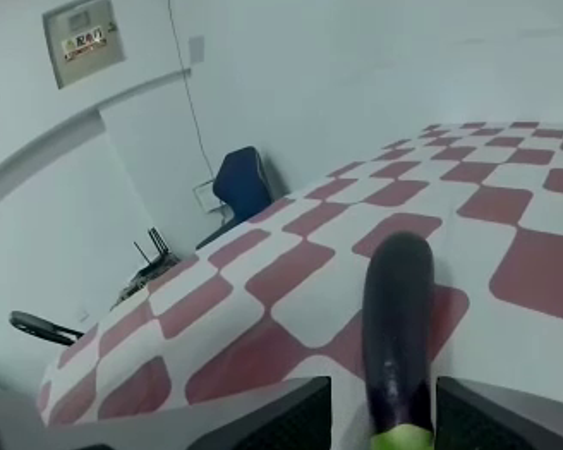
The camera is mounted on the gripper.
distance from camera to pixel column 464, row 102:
21 inches.
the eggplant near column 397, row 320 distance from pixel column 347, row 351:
2 inches.
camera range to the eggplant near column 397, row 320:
4 inches.
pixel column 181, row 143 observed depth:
76 inches.
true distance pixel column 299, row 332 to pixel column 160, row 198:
79 inches.
